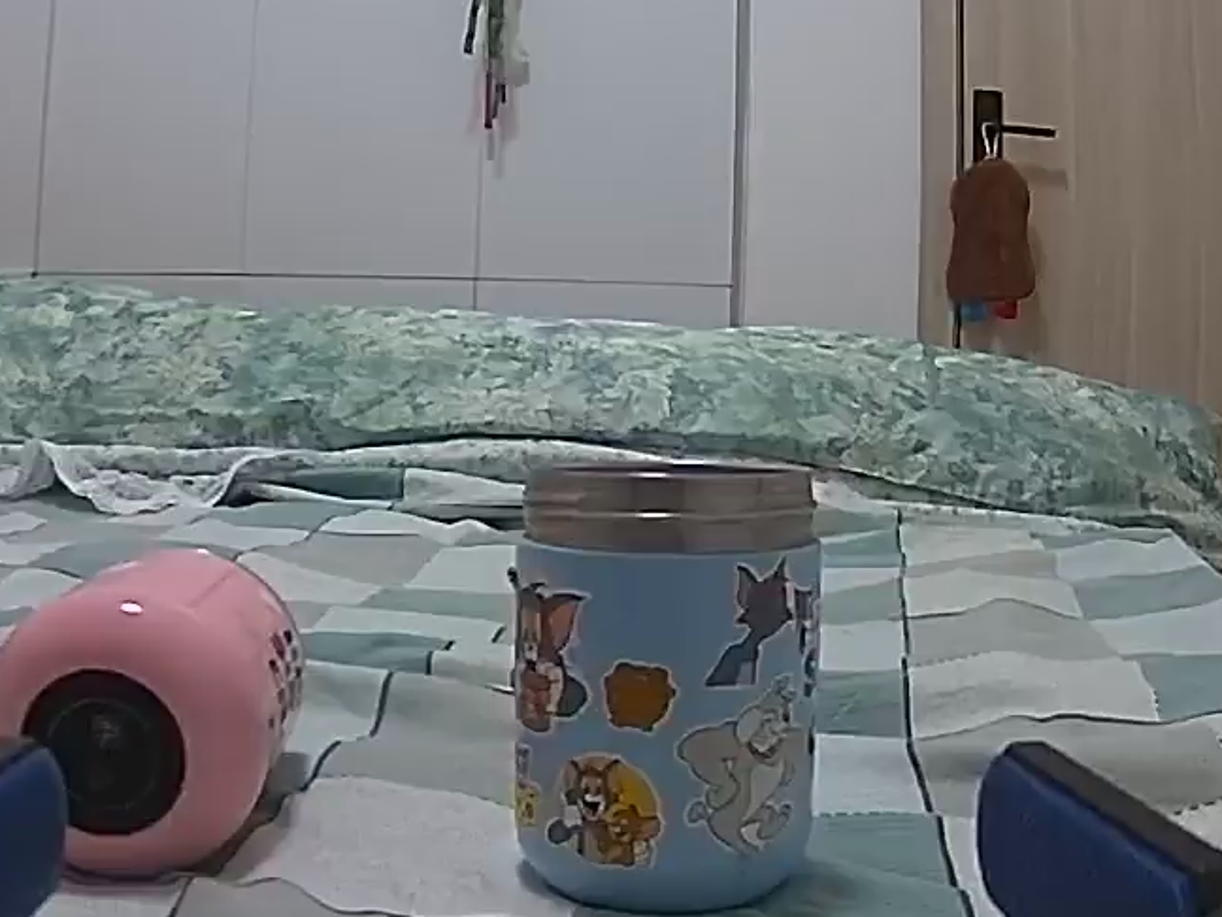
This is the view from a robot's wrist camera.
Is it untrue that the blue cartoon cup at 664,587 is not right of the pink cup at 161,680?
(1) no
(2) yes

(2)

To group a napkin with the pink cup at 161,680, which side of the photo, left or right, should it be placed on?
(1) left
(2) right

(1)

